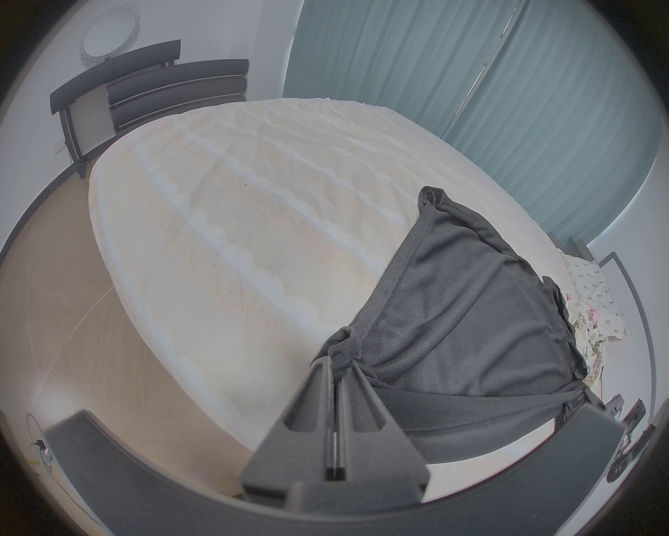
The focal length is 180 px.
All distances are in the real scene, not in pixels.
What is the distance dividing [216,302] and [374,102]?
6.165 feet

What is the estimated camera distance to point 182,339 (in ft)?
0.28

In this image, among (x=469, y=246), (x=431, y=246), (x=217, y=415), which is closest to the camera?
(x=217, y=415)

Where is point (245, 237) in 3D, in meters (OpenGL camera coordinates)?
(-0.068, 0.024, -0.130)

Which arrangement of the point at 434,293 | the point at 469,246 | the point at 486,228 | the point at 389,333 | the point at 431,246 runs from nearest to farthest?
the point at 389,333, the point at 434,293, the point at 431,246, the point at 469,246, the point at 486,228

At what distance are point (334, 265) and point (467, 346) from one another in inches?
5.41

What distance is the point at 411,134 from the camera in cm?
57.5

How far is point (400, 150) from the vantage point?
1.176 feet

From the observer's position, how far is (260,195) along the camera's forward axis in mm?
158

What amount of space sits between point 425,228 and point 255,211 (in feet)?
0.58

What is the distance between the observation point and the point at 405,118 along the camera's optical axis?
2.885ft

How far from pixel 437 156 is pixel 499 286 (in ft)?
1.60

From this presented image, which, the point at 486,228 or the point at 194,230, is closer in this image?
the point at 194,230

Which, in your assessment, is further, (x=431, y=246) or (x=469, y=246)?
(x=469, y=246)

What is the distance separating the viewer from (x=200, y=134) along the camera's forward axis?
0.19 metres

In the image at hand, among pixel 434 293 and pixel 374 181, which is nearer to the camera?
pixel 434 293

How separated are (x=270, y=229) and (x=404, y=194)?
0.640 feet

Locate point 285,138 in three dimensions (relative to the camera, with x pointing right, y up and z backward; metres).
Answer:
(-0.074, 0.200, -0.238)

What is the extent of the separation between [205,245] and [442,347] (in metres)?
0.20

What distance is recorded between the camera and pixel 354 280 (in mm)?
140

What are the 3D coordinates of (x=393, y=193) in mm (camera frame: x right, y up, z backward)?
(82, 103, -231)

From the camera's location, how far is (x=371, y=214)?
0.19 metres

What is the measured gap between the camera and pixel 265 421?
0.254ft
